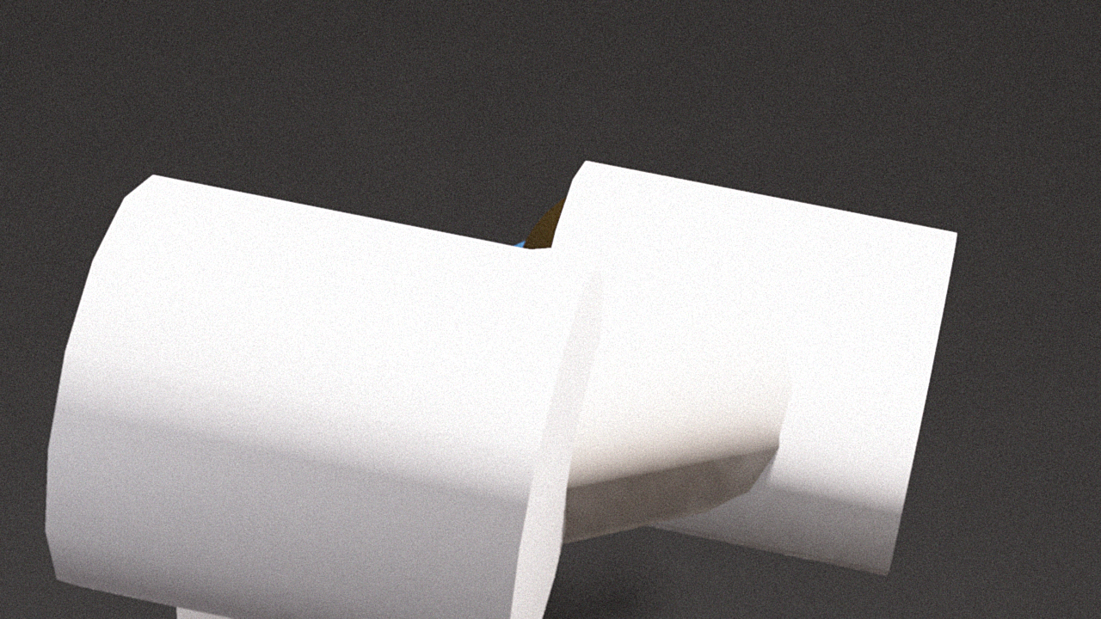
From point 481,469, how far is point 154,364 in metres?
0.084

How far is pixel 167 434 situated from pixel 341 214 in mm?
81

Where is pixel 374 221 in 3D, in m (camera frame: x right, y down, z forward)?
(-0.045, -0.023, 0.786)

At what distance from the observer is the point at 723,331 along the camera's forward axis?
88.1 cm

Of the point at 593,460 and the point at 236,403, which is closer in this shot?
the point at 236,403

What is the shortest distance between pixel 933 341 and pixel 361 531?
0.775 ft

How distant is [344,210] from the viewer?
5.691ft

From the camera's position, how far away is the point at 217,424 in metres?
0.741

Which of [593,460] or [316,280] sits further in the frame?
[593,460]

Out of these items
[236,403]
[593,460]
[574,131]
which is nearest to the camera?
[236,403]

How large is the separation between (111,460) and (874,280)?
0.273 metres

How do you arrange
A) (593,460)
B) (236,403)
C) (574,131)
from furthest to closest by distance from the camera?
(574,131), (593,460), (236,403)

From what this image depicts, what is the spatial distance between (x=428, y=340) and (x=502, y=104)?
1080 millimetres

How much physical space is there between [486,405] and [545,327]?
26mm

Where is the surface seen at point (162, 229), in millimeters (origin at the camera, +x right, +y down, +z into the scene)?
(-97, -20, 764)

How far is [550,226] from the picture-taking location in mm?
1098

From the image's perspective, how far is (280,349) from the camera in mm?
743

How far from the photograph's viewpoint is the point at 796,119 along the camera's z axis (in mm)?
1823

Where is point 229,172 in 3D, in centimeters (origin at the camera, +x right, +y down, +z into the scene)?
(-18.5, -7.9, 175.2)

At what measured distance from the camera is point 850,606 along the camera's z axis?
1537 millimetres

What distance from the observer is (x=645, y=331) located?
2.786 feet

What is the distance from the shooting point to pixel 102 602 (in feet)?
4.939
